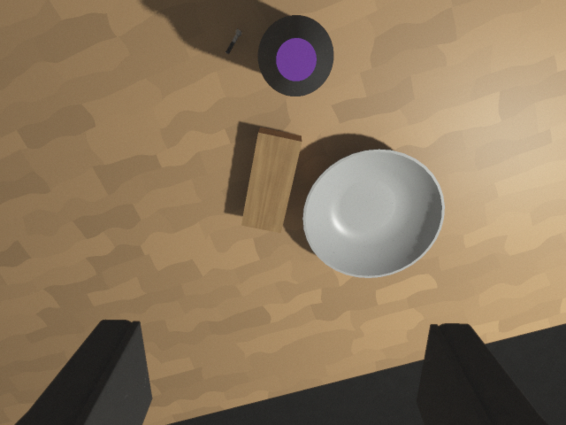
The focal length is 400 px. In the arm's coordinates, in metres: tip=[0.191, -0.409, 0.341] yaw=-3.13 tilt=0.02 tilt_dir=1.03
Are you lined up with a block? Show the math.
Block: pixel (271, 179)
Where the gripper would land: (290, 103)
Error right in the picture ≈ -0.022 m
Error up in the picture ≈ -0.084 m
Picture right, in the arm's axes = (cos(yaw), sin(yaw)) = (cos(-3.13), sin(-3.13)) = (-1.000, -0.012)
Picture up, in the arm's axes = (-sin(yaw), cos(yaw)) = (0.012, -1.000)
Move = error right × picture right + error up × picture up = -0.022 × (-1.000, -0.012) + (-0.084) × (0.012, -1.000) = (0.021, 0.084) m
Target = tip + move = (0.191, -0.409) + (0.021, 0.084) = (0.212, -0.325) m
Length of the move = √(0.021² + 0.084²) = 0.087 m
Lined up (within 0.02 m)? 0.087 ≥ 0.02, so no
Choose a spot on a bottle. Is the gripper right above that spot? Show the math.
Bottle: pixel (295, 56)
Where the gripper would land: (290, 103)
Error right in the picture ≈ 0.004 m
Error up in the picture ≈ 0.058 m
Picture right, in the arm's axes = (cos(yaw), sin(yaw)) = (cos(-3.13), sin(-3.13)) = (-1.000, -0.012)
Picture up, in the arm's axes = (-sin(yaw), cos(yaw)) = (0.012, -1.000)
Move = error right × picture right + error up × picture up = 0.004 × (-1.000, -0.012) + 0.058 × (0.012, -1.000) = (-0.003, -0.058) m
Target = tip + move = (0.191, -0.409) + (-0.003, -0.058) = (0.188, -0.467) m
Length of the move = √((-0.003)² + (-0.058)²) = 0.058 m
Lined up (within 0.02 m)? 0.058 ≥ 0.02, so no
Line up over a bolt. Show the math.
Bolt: pixel (233, 40)
Where the gripper would land: (290, 103)
Error right in the picture ≈ -0.063 m
Error up in the picture ≈ 0.068 m
Picture right, in the arm's axes = (cos(yaw), sin(yaw)) = (cos(-3.13), sin(-3.13)) = (-1.000, -0.012)
Picture up, in the arm's axes = (-sin(yaw), cos(yaw)) = (0.012, -1.000)
Move = error right × picture right + error up × picture up = -0.063 × (-1.000, -0.012) + 0.068 × (0.012, -1.000) = (0.064, -0.067) m
Target = tip + move = (0.191, -0.409) + (0.064, -0.067) = (0.255, -0.476) m
Length of the move = √(0.064² + (-0.067)²) = 0.093 m
Lined up already (within 0.02 m)? 0.093 ≥ 0.02, so no
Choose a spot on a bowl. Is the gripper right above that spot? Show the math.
Bowl: pixel (373, 213)
Where the gripper would land: (290, 103)
Error right in the picture ≈ 0.109 m
Error up in the picture ≈ -0.138 m
Picture right, in the arm's axes = (cos(yaw), sin(yaw)) = (cos(-3.13), sin(-3.13)) = (-1.000, -0.012)
Picture up, in the arm's axes = (-sin(yaw), cos(yaw)) = (0.012, -1.000)
Move = error right × picture right + error up × picture up = 0.109 × (-1.000, -0.012) + (-0.138) × (0.012, -1.000) = (-0.111, 0.137) m
Target = tip + move = (0.191, -0.409) + (-0.111, 0.137) = (0.080, -0.272) m
Length of the move = √((-0.111)² + 0.137²) = 0.176 m
Lined up (within 0.02 m)? 0.176 ≥ 0.02, so no
